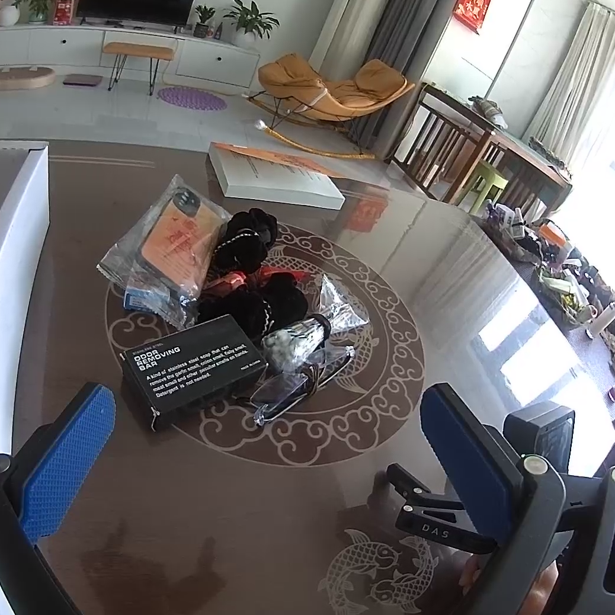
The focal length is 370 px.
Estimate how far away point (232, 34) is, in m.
2.432
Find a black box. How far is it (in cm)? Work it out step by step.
Pixel: (190, 369)
Opposite edges: (177, 332), (210, 403)
Apparent span = sqrt((210 - 177)**2 + (403 - 332)**2) = 78 px
Physical span ~ 6.2 cm
Depth = focal length * physical span / apparent span = 370 * 6.2 / 78 = 29.4 cm
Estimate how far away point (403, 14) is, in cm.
206.6
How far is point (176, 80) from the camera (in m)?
2.468
